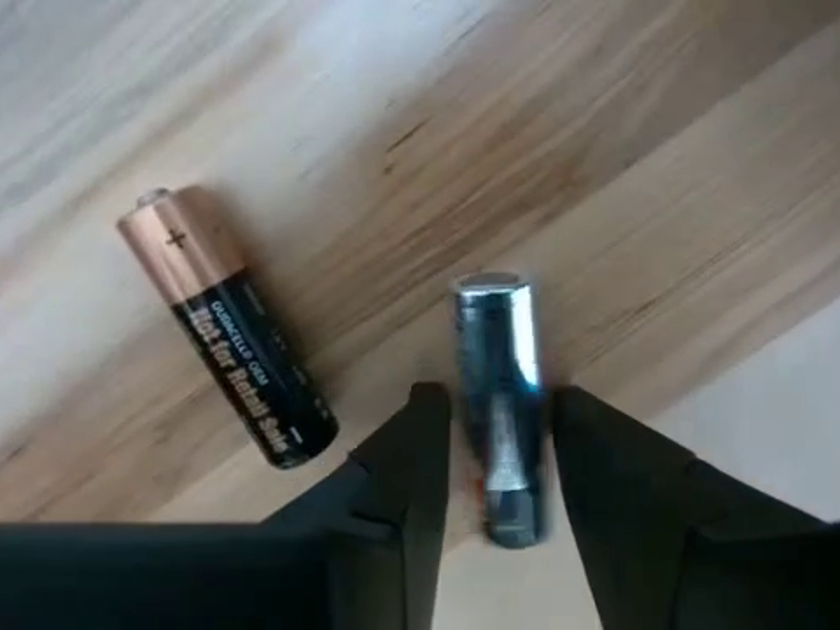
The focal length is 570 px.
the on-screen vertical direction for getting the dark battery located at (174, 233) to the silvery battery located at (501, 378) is down
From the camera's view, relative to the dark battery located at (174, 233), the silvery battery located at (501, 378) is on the right.
